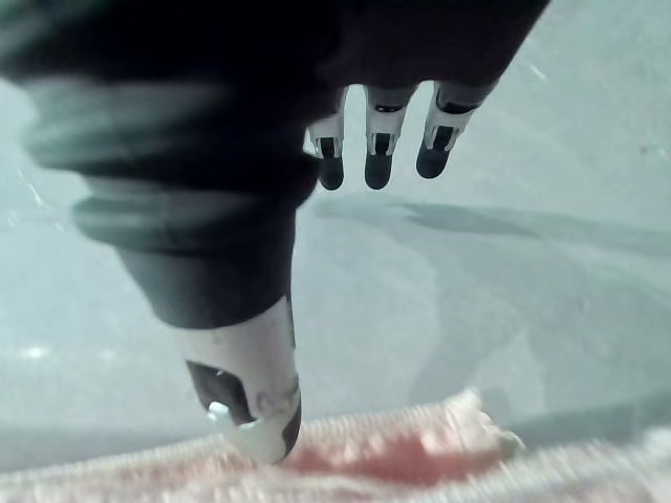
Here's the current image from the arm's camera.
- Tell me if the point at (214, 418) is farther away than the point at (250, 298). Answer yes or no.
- Yes.
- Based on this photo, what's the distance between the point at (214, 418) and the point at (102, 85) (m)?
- 0.076 meters.
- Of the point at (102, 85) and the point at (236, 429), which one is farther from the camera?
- The point at (236, 429).
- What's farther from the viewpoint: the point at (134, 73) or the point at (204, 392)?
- The point at (204, 392).
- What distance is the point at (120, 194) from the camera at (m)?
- 0.044 meters.
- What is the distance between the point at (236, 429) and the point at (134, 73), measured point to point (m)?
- 0.082 meters.
